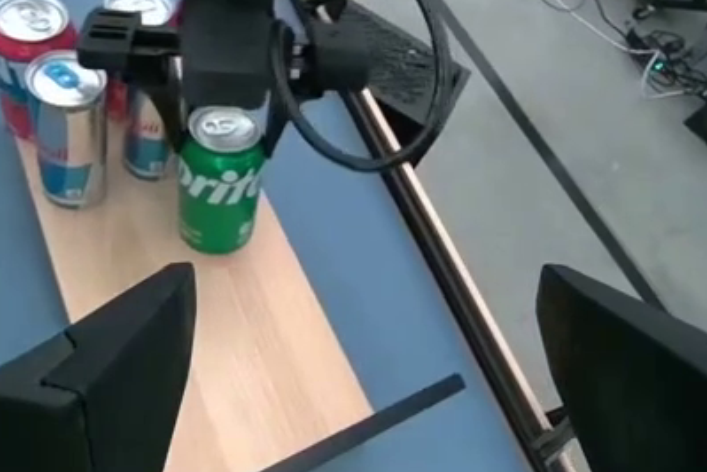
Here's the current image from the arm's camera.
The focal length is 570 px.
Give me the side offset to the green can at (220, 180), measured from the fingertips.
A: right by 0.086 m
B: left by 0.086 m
B
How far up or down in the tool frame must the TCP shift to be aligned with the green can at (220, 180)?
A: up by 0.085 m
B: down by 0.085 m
B
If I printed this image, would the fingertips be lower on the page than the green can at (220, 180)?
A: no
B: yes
B
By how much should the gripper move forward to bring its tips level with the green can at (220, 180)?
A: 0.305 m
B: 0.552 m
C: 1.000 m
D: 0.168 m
A
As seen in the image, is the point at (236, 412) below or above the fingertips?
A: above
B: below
B
